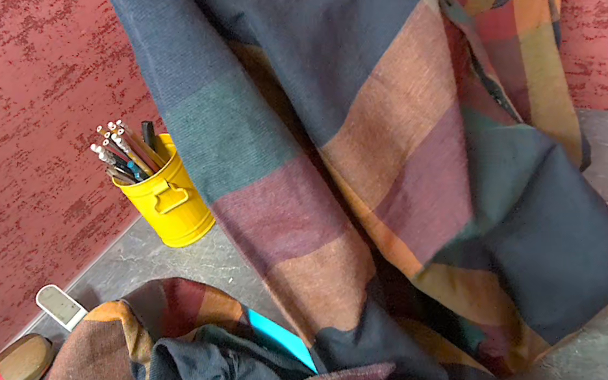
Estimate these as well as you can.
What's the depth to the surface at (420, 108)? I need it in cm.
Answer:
~25.1 cm
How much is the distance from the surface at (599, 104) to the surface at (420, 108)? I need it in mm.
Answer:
~386 mm
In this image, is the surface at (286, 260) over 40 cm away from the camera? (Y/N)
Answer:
N
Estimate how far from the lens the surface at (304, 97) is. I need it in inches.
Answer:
~8.6 in
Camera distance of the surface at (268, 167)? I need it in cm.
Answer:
~20.4 cm
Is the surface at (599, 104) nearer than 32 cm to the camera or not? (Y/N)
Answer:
N
